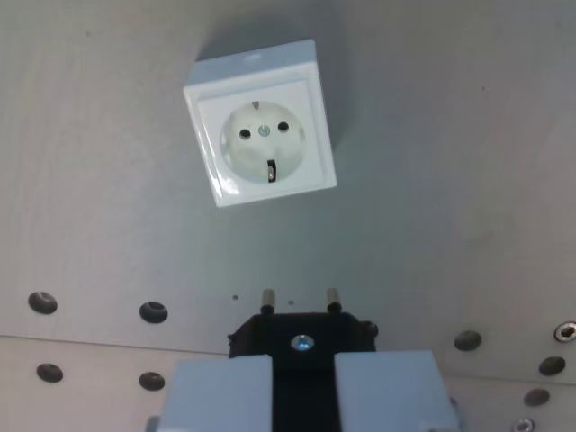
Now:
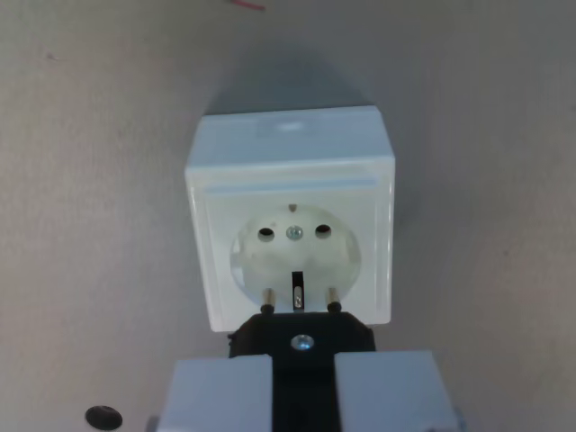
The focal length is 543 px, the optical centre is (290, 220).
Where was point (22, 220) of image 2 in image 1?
[80, 156]
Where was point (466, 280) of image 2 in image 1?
[404, 168]
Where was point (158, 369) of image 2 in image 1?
[188, 266]
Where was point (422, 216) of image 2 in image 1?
[362, 121]
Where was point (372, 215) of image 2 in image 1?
[309, 105]
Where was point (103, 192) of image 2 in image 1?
[133, 127]
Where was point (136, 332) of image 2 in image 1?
[168, 237]
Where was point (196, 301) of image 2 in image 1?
[208, 207]
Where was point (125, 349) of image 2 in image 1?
[162, 251]
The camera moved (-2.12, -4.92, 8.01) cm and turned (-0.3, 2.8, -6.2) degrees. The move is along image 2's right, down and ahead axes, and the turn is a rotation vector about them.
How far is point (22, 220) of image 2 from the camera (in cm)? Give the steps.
Same point in image 1: (80, 156)
Lens distortion: small
Without the rotation = (80, 156) rotated by (0.3, -2.8, 6.2) degrees = (57, 128)
Shift in y = 128 - 220 = -92 px
Pixels from centre = 128 - 220 = -92 px
Depth = (focal length * move down - pixels from centre * move ahead) / shift = (543 * (-4.92) - (-92) * 8.01) / (-92) = (-2671.56 - (-736.92)) / (-92) = -1934.64 / (-92) = 21.0 cm
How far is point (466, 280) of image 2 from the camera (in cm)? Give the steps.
Same point in image 1: (404, 168)
Lens distortion: small
Without the rotation = (404, 168) rotated by (0.3, -2.8, 6.2) degrees = (382, 177)
Shift in y = 177 - 280 = -103 px
Pixels from centre = 177 - 220 = -43 px
Depth = (focal length * move down - pixels from centre * move ahead) / shift = (543 * (-4.92) - (-43) * 8.01) / (-103) = (-2671.56 - (-344.43)) / (-103) = -2327.13 / (-103) = 22.6 cm
